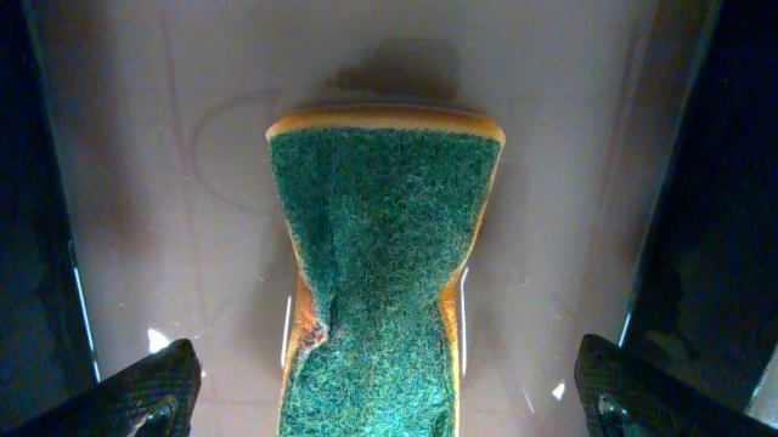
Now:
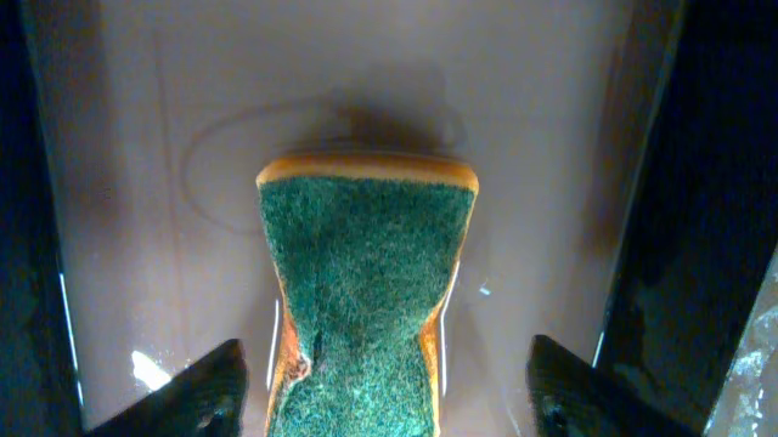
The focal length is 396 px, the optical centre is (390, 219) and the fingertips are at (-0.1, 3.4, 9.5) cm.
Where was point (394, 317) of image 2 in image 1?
[414, 279]
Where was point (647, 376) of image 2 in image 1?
[684, 343]
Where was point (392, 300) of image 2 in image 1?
[412, 259]
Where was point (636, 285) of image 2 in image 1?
[674, 251]
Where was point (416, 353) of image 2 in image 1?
[436, 319]
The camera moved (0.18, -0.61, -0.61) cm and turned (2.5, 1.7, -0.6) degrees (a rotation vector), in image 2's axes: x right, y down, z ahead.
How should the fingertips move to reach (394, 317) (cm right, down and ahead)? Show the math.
Same point in image 1: (414, 279)
Lens distortion: small
Corrected for the turn = (414, 279) rotated by (-2.5, -1.7, 0.6) degrees = (402, 297)
Disparity in y = 297 - 317 = -20 px
Pixels from centre = 297 - 219 = 78 px
Depth = (focal length * move down - pixels from centre * move ahead) / disparity = (396 * (-0.61) - 78 * (-0.61)) / (-20) = (-241.56 - (-47.58)) / (-20) = -193.98 / (-20) = 9.7 cm
Right of the camera = (x - centre x) * depth / focal length = (394 - 390) * 9.7 / 396 = 0.1 cm
Down from the camera = (y - centre y) * depth / focal length = (317 - 219) * 9.7 / 396 = 2.4 cm
Offset = (right, down, depth) - fingertips = (0.1, 2.4, 9.7) - (-0.1, 3.4, 9.5) = (0.2, -1.0, 0.2) cm
Is that point where the fingertips would close? maybe
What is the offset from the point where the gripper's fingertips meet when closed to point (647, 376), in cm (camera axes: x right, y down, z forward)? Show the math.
Same point in image 1: (684, 343)
Lens distortion: small
Corrected for the turn = (684, 343) rotated by (-2.5, -1.7, 0.6) degrees = (669, 362)
Disparity in x = 669 - 647 = 22 px
Pixels from centre = 669 - 390 = 279 px
Depth = (focal length * move right - pixels from centre * move ahead) / disparity = (396 * 0.18 - 279 * (-0.61)) / 22 = (71.28 - (-170.19)) / 22 = 241.47 / 22 = 11.0 cm
Right of the camera = (x - centre x) * depth / focal length = (647 - 390) * 11.0 / 396 = 7.1 cm
Down from the camera = (y - centre y) * depth / focal length = (376 - 219) * 11.0 / 396 = 4.4 cm
Offset = (right, down, depth) - fingertips = (7.1, 4.4, 11.0) - (-0.1, 3.4, 9.5) = (7.2, 1.0, 1.5) cm
Is that point where the fingertips would close? no
